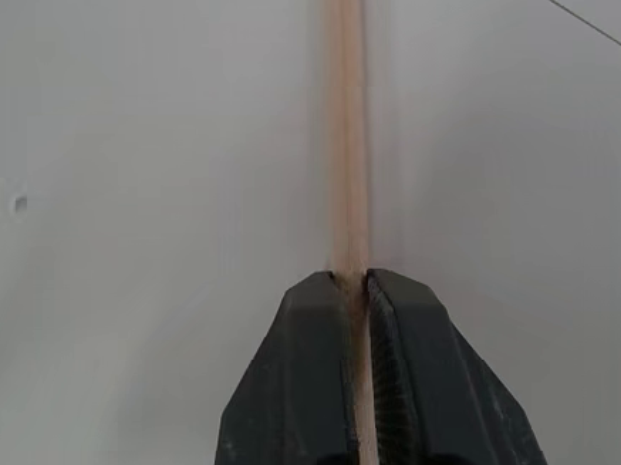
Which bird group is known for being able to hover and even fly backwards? Hummingbirds
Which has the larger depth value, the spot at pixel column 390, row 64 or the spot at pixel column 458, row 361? The spot at pixel column 390, row 64
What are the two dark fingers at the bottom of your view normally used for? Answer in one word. Gripping
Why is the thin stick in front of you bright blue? It isn't blue; it's light brown.
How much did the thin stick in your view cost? I can't tell its price from the photo.
